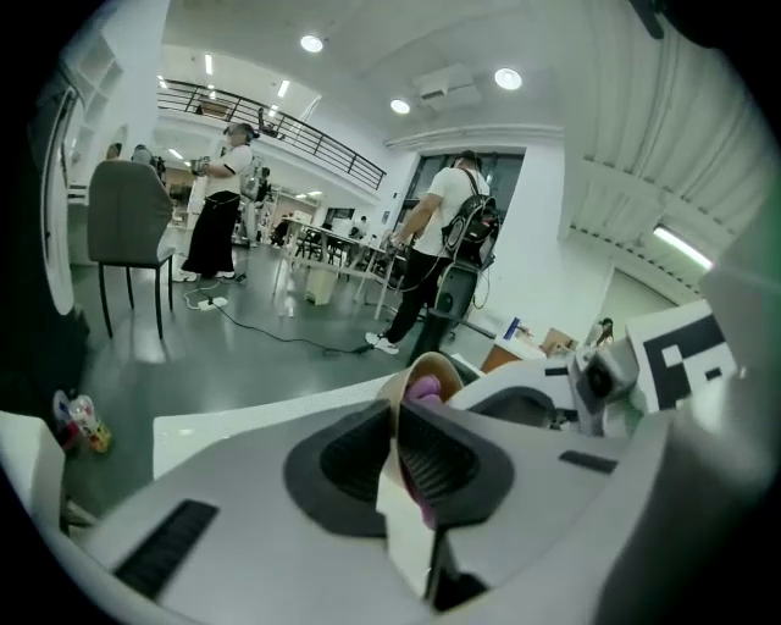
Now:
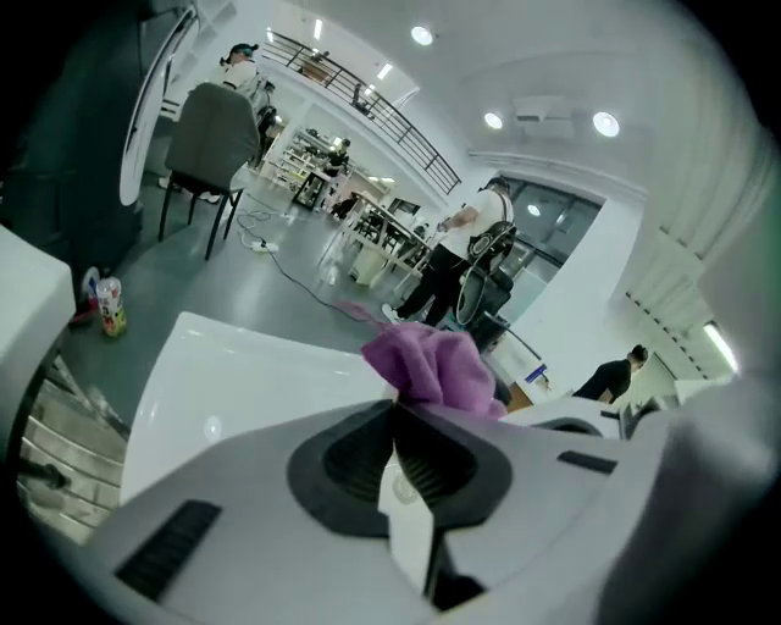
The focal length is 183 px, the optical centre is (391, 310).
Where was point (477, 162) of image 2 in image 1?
[396, 151]
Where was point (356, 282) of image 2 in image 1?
[315, 305]
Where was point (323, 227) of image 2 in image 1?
[266, 260]
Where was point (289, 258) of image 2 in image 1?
[240, 305]
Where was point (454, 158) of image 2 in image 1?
[373, 153]
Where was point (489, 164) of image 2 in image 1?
[408, 148]
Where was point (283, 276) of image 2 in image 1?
[239, 327]
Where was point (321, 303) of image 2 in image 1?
[285, 341]
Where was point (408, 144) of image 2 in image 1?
[324, 153]
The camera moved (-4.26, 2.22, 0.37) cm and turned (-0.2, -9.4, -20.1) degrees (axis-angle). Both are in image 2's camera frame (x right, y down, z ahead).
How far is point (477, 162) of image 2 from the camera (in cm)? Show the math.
Match in image 1: (396, 151)
Lens distortion: too large to triangulate
Estimated depth ≈ 437.8 cm
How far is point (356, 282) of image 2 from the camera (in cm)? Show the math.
Match in image 1: (315, 305)
Lens distortion: small
With the camera's turn undone = (315, 305) rotated by (0.2, 9.4, 20.1) degrees = (354, 285)
Parallax in y = 285 − 282 = 3 px, too small to triangulate
Estimated depth ≈ 176.0 cm
